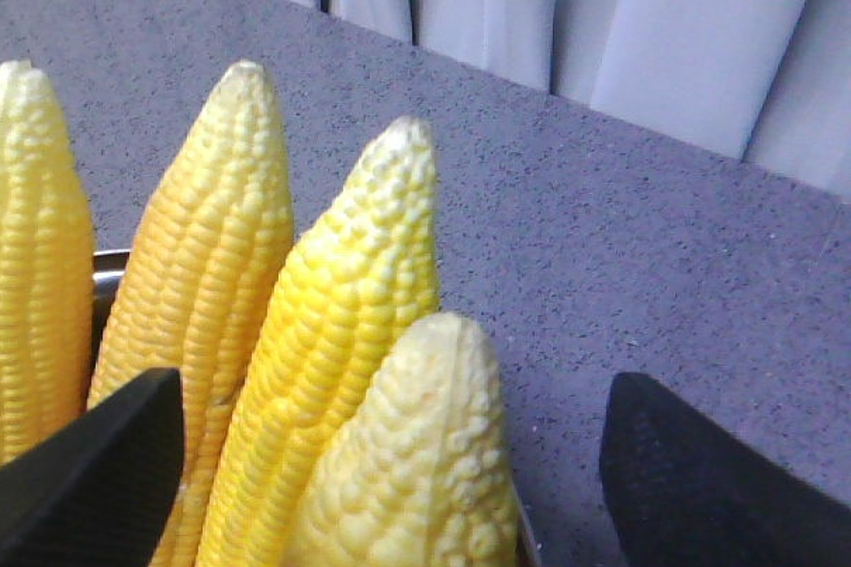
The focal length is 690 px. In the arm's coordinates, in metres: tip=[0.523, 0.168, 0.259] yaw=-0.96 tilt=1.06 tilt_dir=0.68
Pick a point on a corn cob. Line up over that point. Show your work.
Corn cob: pixel (359, 277)
Where the gripper would land: (400, 420)
Offset right in the picture: about -0.009 m
Offset up in the picture: about 0.034 m
Picture right, in the arm's axes = (cos(yaw), sin(yaw)) = (cos(-0.96), sin(-0.96)) = (0.574, -0.819)
Picture up, in the arm's axes = (-sin(yaw), cos(yaw)) = (0.819, 0.574)
Move = offset right * picture right + offset up * picture up = -0.009 * (0.574, -0.819) + 0.034 * (0.819, 0.574) = (0.023, 0.027) m
New position = tip + move = (0.523, 0.168) + (0.023, 0.027) = (0.546, 0.195) m
Length of the move = sqrt(0.023^2 + 0.027^2) = 0.035 m
Lined up before the move (within 0.02 m)? 0.035 >= 0.02, so no
